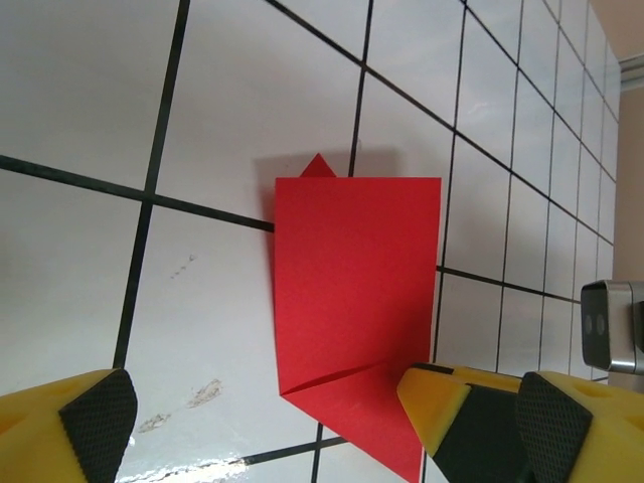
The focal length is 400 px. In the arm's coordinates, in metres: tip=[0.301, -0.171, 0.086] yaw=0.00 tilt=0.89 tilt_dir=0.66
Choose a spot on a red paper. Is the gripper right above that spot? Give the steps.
Red paper: at (356, 238)
Spot straight below the gripper: (181, 340)
Offset right in the image ~ 0.077 m
Offset up in the image ~ 0.039 m
Image right, in the arm's axes = (cos(yaw), sin(yaw)) = (cos(0.00), sin(0.00)) = (1.000, 0.000)
Image up, in the arm's axes = (-sin(yaw), cos(yaw)) = (0.000, 1.000)
Move = offset right * image right + offset up * image up = 0.077 * (1.000, 0.000) + 0.039 * (0.000, 1.000) = (0.077, 0.039) m
Target = tip + move = (0.301, -0.171) + (0.077, 0.039) = (0.378, -0.132) m
Distance to move = sqrt(0.077**2 + 0.039**2) = 0.086 m
Lined up (within 0.02 m)? 0.086 >= 0.02, so no
